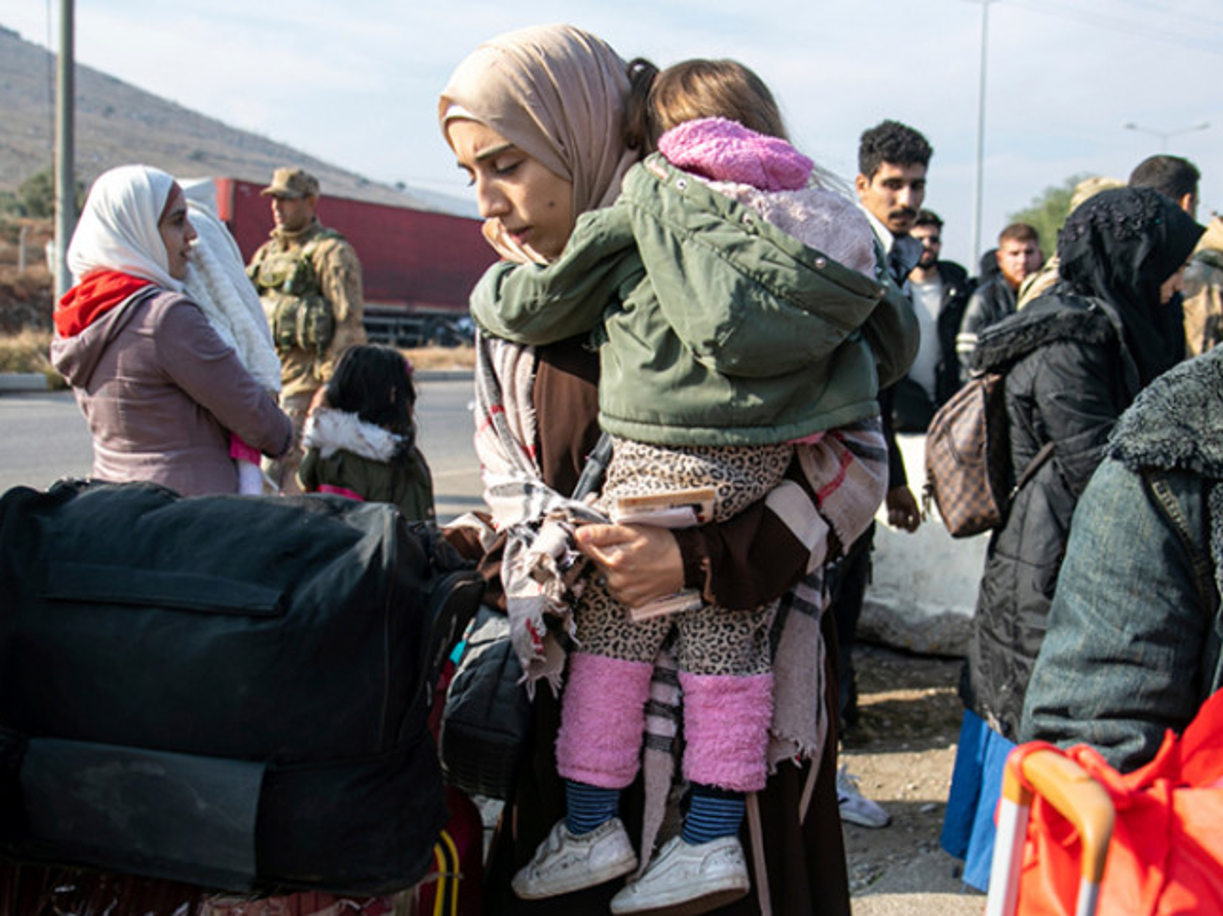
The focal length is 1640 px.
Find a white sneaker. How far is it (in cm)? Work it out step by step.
Location: (686, 880)
Edge pixels: (614, 909), (743, 860)
Apparent size = √((743 − 614)² + (909 − 860)²) = 138 px
True size ≈ 13.9 cm
Distance from the camera = focal length × true size / apparent size = 1640 × 13.9 / 138 = 165.2 cm
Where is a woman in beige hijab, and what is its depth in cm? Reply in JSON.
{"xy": [538, 464], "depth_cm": 171.1}
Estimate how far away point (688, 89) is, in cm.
165.0
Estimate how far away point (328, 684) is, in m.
1.42
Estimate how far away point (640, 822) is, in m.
1.70
